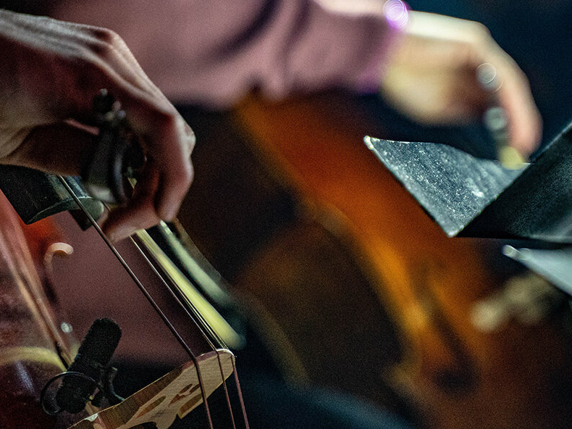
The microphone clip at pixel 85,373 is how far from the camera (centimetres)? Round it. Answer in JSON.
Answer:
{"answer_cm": 41}
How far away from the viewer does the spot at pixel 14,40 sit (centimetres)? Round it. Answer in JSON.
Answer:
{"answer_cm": 33}
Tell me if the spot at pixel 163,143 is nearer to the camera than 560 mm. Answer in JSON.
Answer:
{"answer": true}
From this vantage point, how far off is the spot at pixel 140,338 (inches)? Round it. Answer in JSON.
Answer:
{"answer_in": 20}
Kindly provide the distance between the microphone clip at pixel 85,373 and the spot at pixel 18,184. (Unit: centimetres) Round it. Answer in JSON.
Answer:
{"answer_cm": 12}
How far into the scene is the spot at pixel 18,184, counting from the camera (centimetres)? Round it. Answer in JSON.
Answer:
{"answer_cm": 44}
